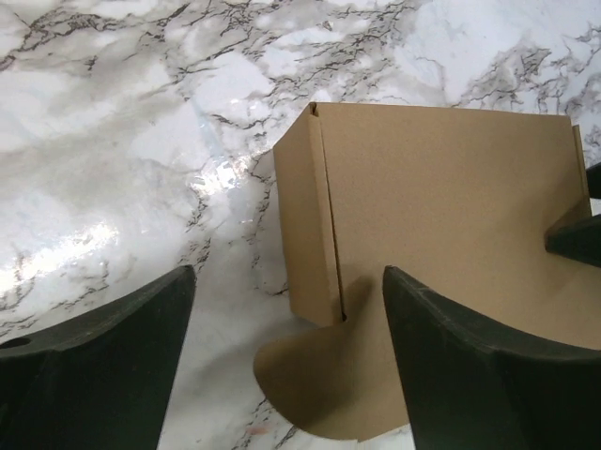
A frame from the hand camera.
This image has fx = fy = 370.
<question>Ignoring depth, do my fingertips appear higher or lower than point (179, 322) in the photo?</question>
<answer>higher</answer>
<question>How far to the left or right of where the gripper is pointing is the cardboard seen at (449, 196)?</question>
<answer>3.1 in right</answer>
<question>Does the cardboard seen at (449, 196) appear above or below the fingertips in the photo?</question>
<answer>above</answer>
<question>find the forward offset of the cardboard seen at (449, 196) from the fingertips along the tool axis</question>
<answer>1.8 in</answer>
